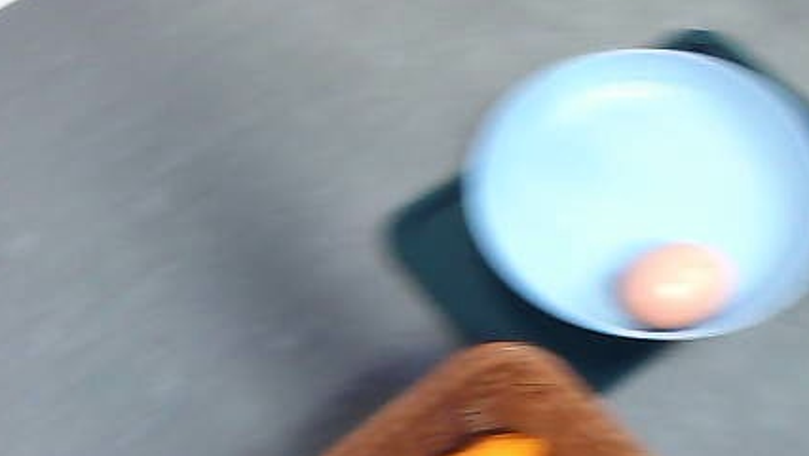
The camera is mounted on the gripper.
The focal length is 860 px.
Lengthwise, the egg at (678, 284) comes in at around six centimetres.
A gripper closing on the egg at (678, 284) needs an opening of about five centimetres.
